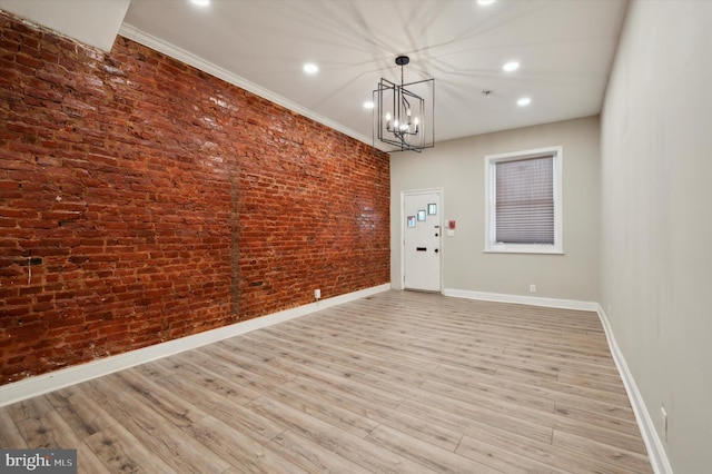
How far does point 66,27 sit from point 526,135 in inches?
245

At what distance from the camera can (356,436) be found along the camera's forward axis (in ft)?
6.36

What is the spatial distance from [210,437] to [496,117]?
18.2 ft

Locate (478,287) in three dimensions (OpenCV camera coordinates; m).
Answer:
(2.36, 0.97, 5.98)

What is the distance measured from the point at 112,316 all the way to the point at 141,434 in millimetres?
1334

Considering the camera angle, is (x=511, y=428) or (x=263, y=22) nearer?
(x=511, y=428)

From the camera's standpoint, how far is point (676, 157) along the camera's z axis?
1396 mm

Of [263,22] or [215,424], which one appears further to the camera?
[263,22]

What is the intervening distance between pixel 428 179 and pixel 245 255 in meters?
4.19

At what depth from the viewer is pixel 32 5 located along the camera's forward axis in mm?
2289

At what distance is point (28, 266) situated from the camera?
94.1 inches

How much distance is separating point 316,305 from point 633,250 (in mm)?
4009

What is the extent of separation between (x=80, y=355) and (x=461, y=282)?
18.5 ft

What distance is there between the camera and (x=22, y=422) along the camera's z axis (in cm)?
206

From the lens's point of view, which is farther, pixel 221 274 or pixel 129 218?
pixel 221 274

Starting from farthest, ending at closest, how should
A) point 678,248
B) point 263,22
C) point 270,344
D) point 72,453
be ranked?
point 270,344 > point 263,22 > point 72,453 > point 678,248

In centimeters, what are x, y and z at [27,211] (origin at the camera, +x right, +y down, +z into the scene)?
(-252, -19, 239)

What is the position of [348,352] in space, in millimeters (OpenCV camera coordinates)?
(-77, 1233, 3336)

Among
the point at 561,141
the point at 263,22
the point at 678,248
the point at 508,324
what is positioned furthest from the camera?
the point at 561,141

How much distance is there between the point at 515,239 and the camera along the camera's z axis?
229 inches

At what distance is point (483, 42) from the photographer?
3.12 metres

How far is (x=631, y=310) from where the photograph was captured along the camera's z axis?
2.40m

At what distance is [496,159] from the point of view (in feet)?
19.4
